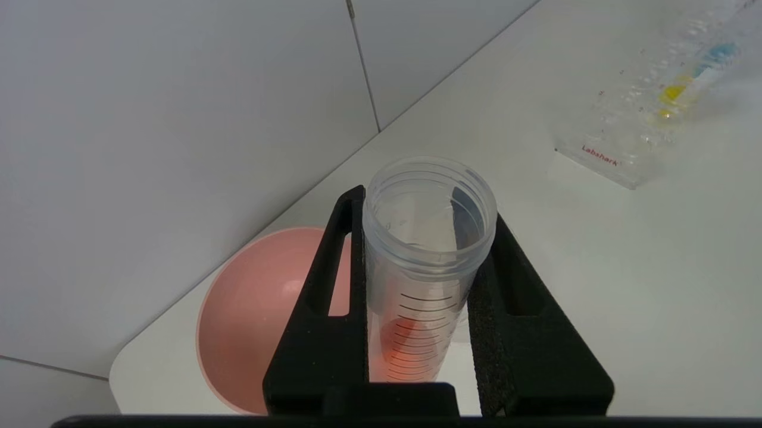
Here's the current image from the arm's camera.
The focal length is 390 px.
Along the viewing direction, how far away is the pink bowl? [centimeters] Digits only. 34.3
